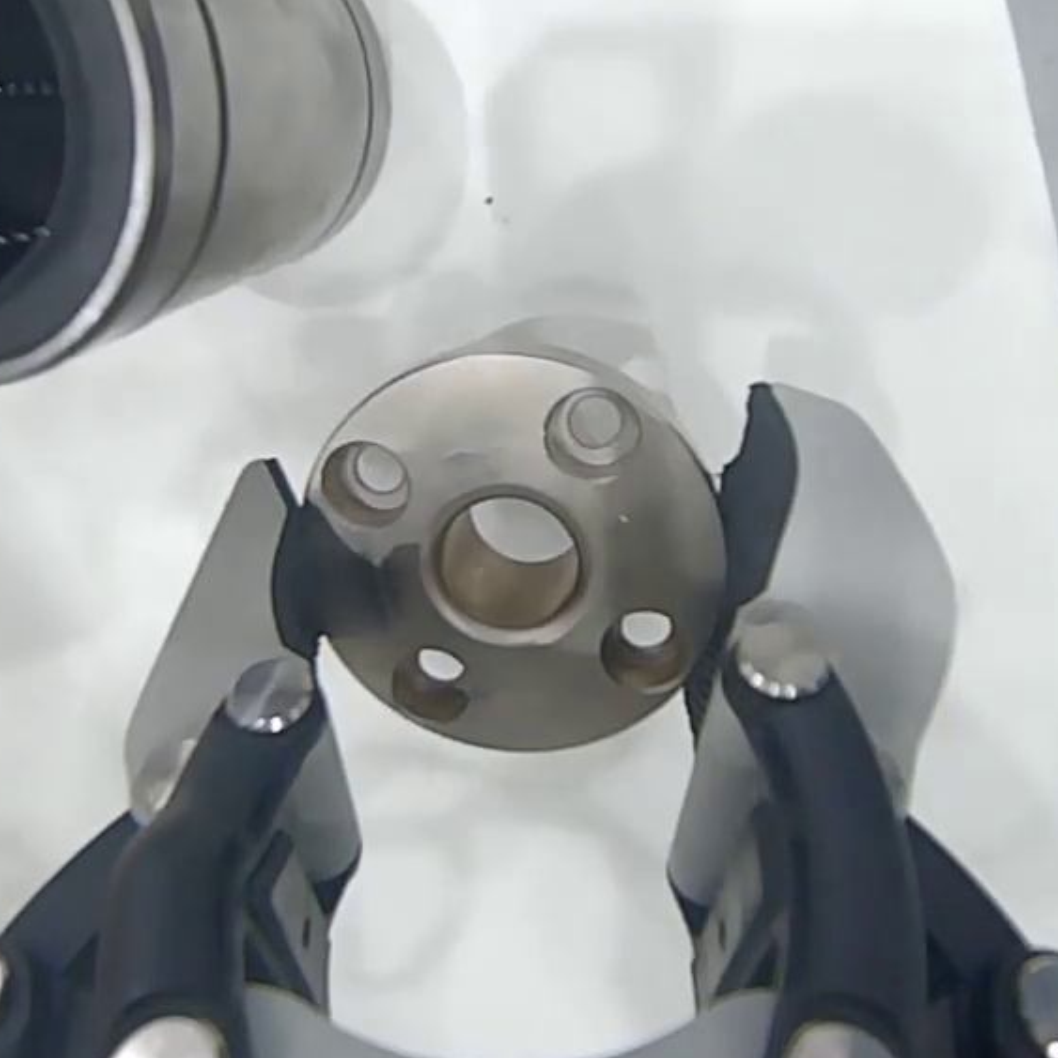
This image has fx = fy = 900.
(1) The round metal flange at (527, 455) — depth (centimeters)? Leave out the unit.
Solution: 10.7
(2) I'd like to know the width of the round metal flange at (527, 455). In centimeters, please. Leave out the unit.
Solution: 4.3
